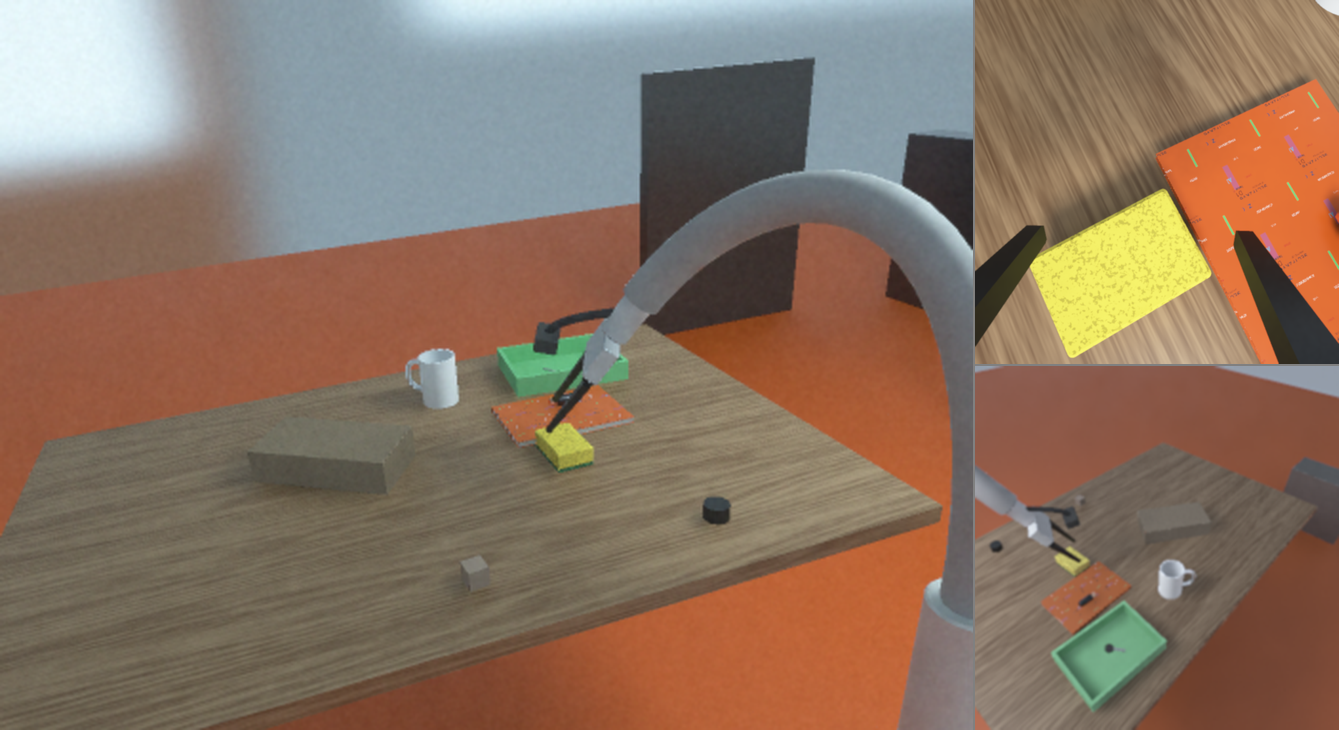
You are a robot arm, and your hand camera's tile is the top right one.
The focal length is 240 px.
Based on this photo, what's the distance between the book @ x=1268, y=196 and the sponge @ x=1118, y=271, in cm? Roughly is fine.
12
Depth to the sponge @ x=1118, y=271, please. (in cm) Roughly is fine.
14
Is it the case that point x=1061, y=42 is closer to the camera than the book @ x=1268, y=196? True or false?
False.
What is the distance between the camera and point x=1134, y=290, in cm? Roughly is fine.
14
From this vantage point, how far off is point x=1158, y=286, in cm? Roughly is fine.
14
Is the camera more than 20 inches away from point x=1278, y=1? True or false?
False.
